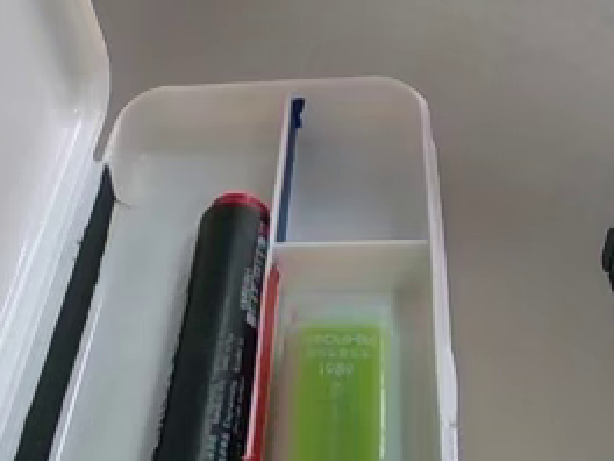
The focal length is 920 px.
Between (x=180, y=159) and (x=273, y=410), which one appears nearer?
(x=273, y=410)

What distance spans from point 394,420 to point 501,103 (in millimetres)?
100

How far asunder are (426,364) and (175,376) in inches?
1.93

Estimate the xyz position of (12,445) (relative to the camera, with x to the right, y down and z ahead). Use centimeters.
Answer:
(-5.6, 4.1, 17.4)

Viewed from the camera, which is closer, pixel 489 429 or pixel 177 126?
pixel 489 429

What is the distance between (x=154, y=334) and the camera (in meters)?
0.20

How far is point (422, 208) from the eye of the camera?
0.21m

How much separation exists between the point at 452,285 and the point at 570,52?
3.49 inches

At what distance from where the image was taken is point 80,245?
0.677 feet

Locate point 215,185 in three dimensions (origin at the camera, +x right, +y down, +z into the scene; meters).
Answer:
(-0.023, -0.011, 0.227)

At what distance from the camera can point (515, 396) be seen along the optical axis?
184 mm

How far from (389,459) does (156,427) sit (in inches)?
1.90

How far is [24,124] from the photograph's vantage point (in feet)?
0.65

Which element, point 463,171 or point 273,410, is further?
point 463,171

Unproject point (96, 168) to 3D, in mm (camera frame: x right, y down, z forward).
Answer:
(-51, -15, 219)

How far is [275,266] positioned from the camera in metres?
0.20

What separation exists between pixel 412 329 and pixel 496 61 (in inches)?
3.76

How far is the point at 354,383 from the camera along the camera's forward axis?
0.17 meters

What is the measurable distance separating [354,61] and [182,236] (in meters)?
0.07

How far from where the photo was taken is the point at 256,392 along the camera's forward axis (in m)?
0.17

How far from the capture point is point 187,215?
22.2 centimetres
